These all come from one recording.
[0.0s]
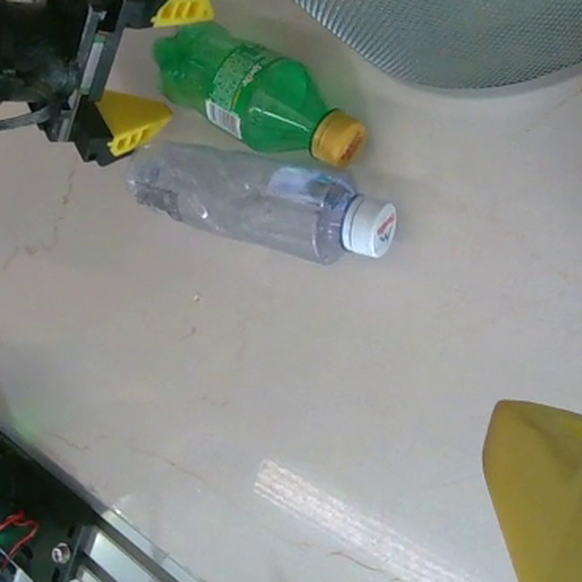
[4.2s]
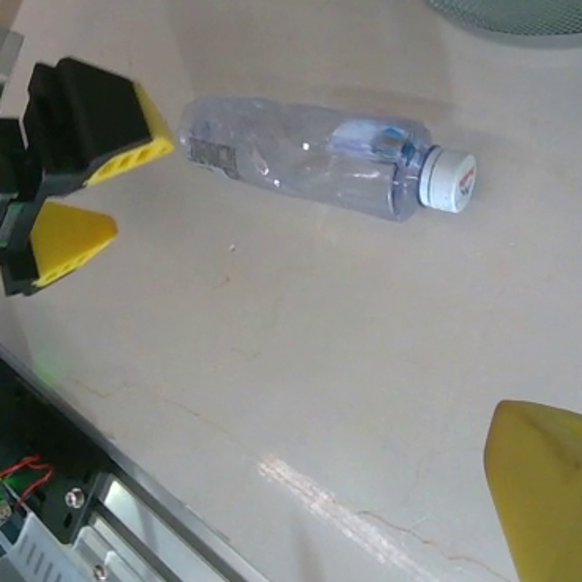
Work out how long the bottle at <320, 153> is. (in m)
About 0.182 meters.
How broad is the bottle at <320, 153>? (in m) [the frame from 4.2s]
About 0.053 meters.
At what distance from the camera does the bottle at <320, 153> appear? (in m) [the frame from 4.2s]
About 0.349 meters.
